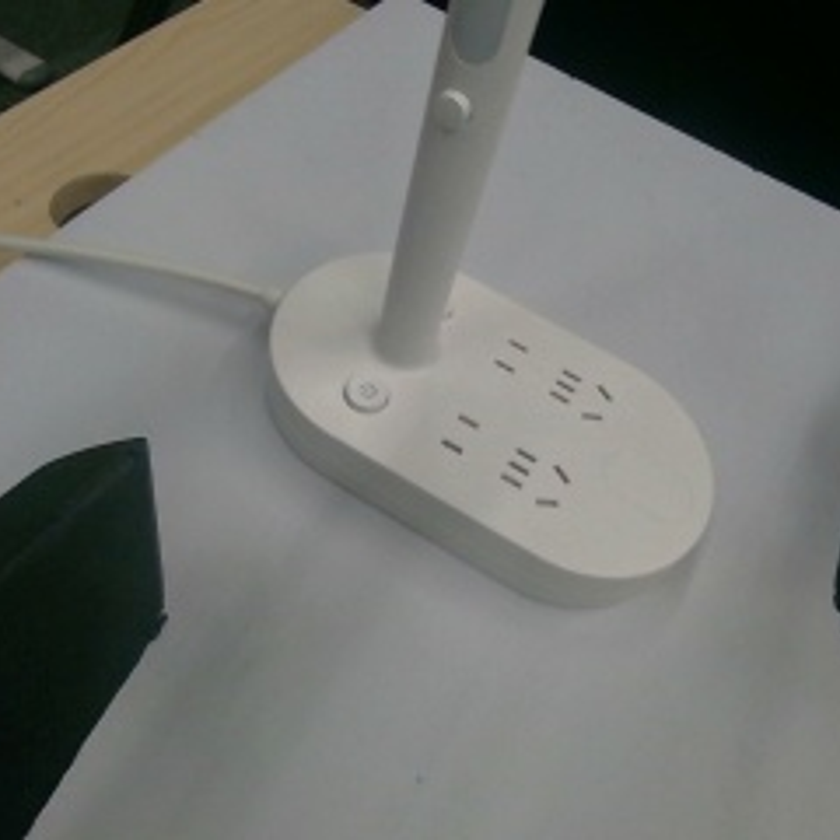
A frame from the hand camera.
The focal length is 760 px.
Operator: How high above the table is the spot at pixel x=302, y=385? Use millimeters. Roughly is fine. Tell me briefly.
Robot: It's 30 mm up.
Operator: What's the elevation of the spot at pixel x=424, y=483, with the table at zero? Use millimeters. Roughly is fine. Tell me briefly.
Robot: Its height is 30 mm.
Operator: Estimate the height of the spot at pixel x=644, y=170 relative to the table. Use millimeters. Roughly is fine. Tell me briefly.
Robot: It's 0 mm up.
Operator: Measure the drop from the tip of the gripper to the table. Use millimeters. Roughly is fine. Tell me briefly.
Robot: The drop is 161 mm.
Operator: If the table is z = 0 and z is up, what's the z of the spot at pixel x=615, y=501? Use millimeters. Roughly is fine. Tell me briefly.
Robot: Its height is 31 mm.
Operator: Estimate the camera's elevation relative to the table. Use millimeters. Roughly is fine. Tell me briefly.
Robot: It's 258 mm up.
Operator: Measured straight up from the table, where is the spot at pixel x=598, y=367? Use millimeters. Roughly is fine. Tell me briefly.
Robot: It's 30 mm up.
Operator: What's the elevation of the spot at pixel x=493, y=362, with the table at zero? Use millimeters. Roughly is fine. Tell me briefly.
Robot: It's 31 mm up.
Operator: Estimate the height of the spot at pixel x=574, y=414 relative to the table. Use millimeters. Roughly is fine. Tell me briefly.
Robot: Its height is 30 mm.
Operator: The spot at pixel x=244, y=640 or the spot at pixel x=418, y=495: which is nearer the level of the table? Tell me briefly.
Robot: It's the spot at pixel x=244, y=640.
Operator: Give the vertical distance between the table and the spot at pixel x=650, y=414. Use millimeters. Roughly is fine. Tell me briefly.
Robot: It's 30 mm up.
